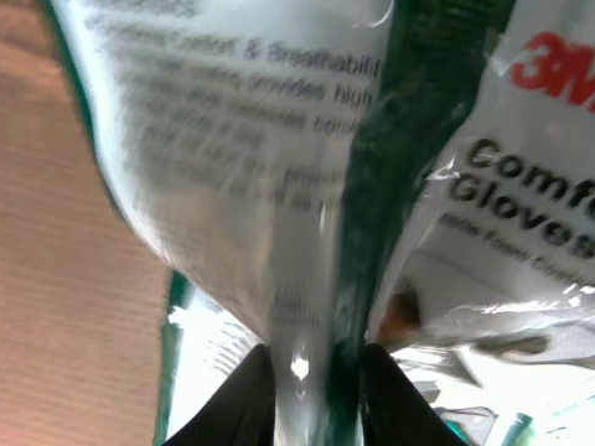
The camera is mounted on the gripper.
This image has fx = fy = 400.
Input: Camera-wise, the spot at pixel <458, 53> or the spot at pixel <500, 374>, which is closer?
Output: the spot at pixel <458, 53>
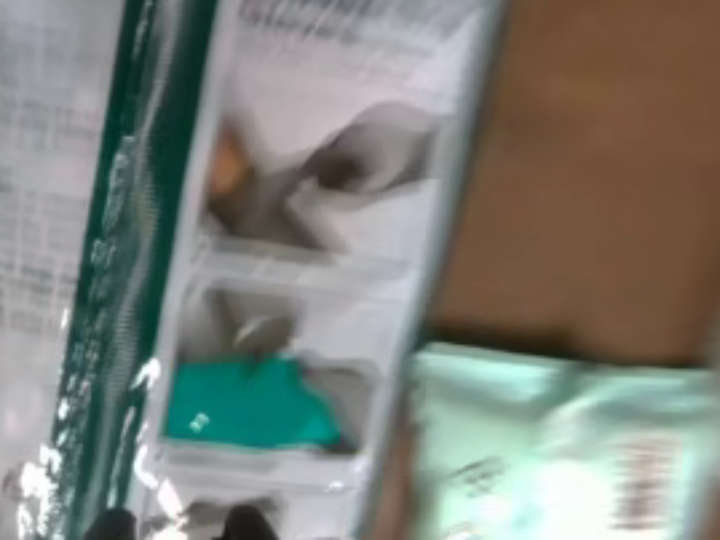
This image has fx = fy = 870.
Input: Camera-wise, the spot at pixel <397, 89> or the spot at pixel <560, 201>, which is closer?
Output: the spot at pixel <397, 89>
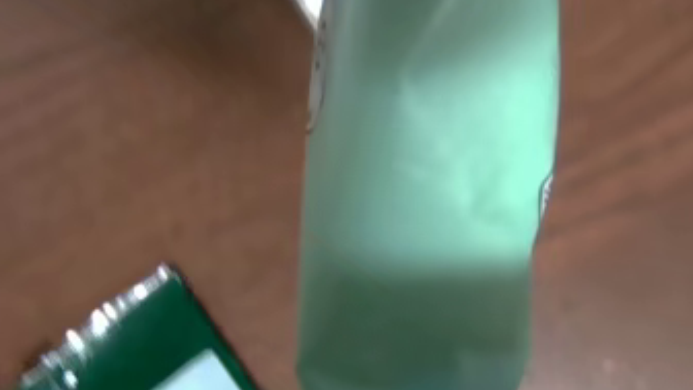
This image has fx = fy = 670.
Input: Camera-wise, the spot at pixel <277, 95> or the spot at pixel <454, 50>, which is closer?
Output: the spot at pixel <454, 50>
